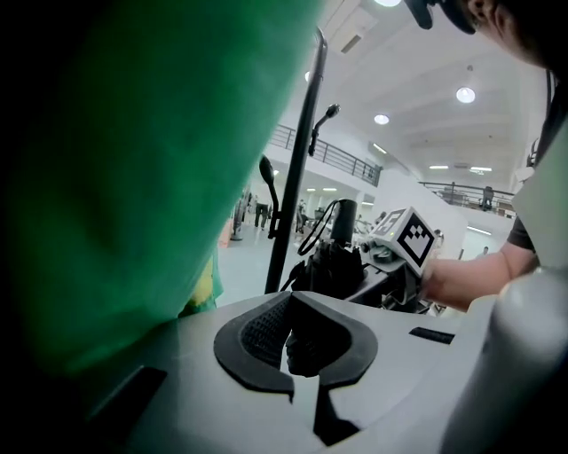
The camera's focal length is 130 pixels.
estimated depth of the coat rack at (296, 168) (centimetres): 18.1
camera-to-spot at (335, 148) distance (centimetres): 450.2
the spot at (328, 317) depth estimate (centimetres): 6.5
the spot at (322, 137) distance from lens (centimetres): 428.3
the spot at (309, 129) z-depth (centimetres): 17.3
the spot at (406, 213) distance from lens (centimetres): 13.8
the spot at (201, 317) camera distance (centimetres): 6.4
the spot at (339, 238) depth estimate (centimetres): 18.5
